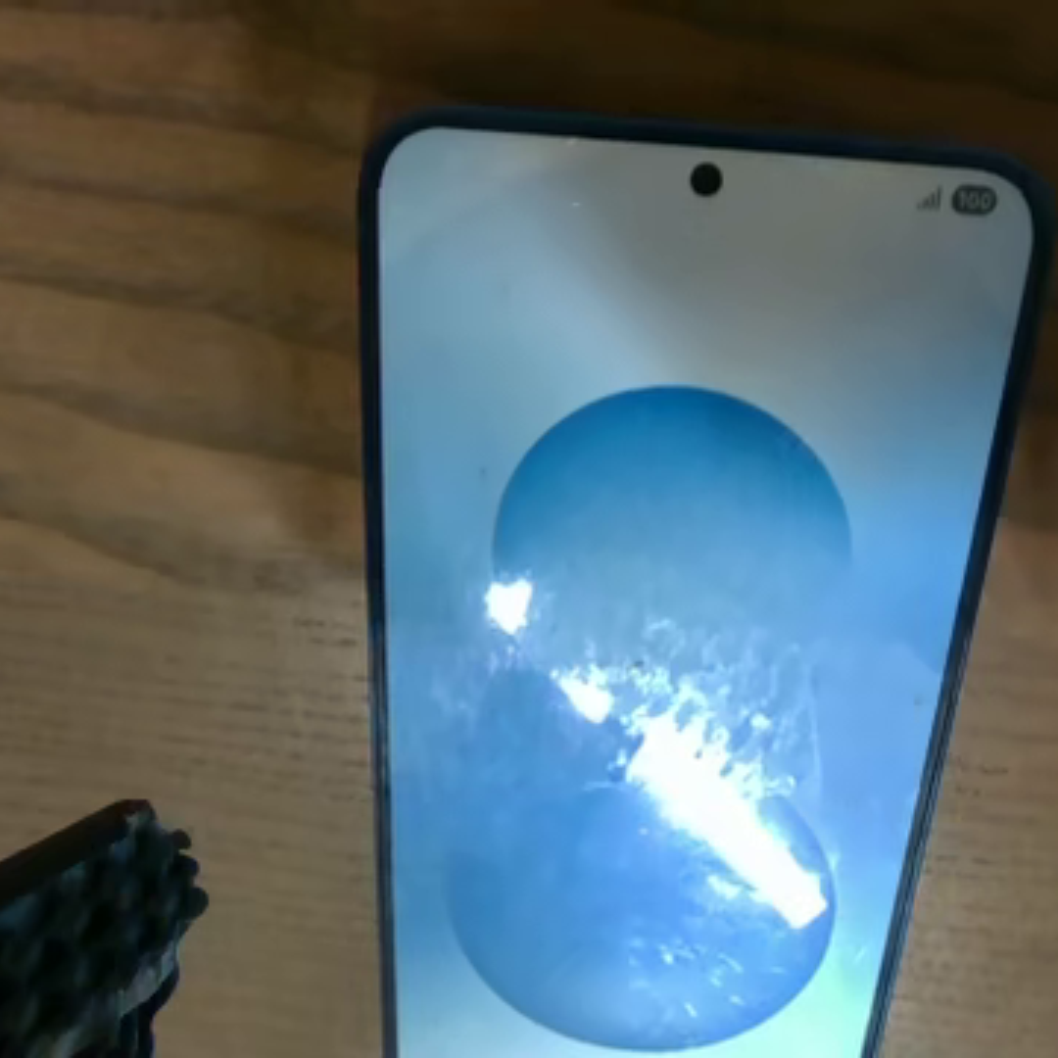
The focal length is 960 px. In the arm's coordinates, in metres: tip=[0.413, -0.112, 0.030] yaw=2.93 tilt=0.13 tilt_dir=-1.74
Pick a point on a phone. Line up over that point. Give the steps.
Phone: at (677, 589)
Going straight down, the gripper lands at: (633, 716)
Error right in the image ≈ 0.005 m
Error up in the image ≈ 0.019 m
Image right, in the arm's axes = (cos(yaw), sin(yaw)) = (cos(2.93), sin(2.93)) = (-0.978, 0.210)
Image up, in the arm's axes = (-sin(yaw), cos(yaw)) = (-0.210, -0.978)
Move = error right × image right + error up × image up = 0.005 × (-0.978, 0.210) + 0.019 × (-0.210, -0.978) = (-0.009, -0.018) m
New position = tip + move = (0.413, -0.112) + (-0.009, -0.018) = (0.404, -0.130) m
Distance to move = √((-0.009)² + (-0.018)²) = 0.02012 m
Lined up to begin with (within 0.02 m)? 0.02012 ≥ 0.02, so no
